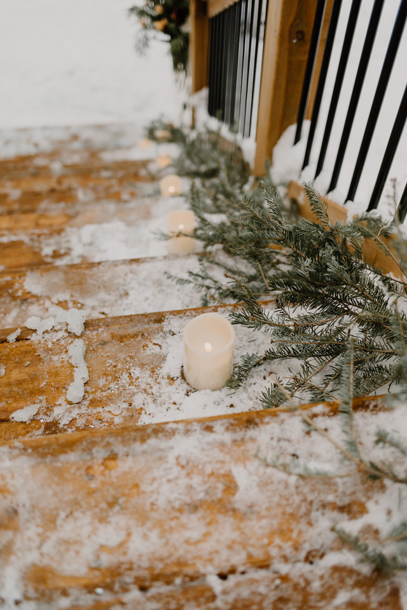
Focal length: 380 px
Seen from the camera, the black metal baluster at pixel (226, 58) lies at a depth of 2211 mm.
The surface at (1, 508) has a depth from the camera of 600 mm.
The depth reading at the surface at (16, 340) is 959 mm.
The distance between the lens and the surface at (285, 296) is 871 mm.
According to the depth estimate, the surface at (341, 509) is 596 mm from the camera.
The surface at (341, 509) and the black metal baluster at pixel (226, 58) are 2375 mm apart.
